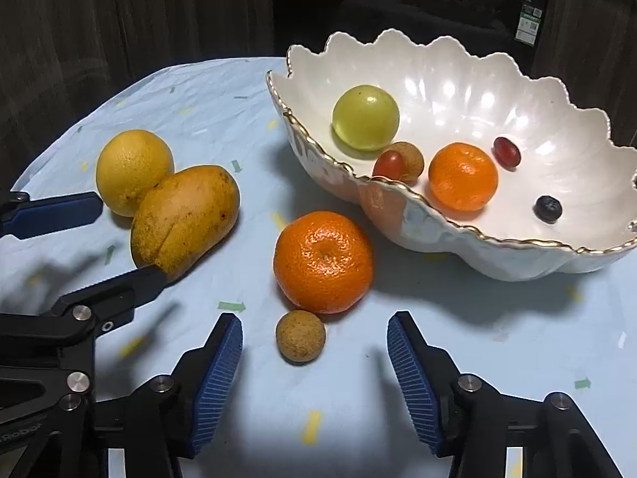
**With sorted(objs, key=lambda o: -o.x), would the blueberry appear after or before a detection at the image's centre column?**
before

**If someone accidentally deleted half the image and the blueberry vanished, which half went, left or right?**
right

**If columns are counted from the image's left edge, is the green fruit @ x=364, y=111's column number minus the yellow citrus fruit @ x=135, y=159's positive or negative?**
positive

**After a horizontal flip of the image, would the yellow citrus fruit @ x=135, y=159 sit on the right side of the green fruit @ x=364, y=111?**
yes

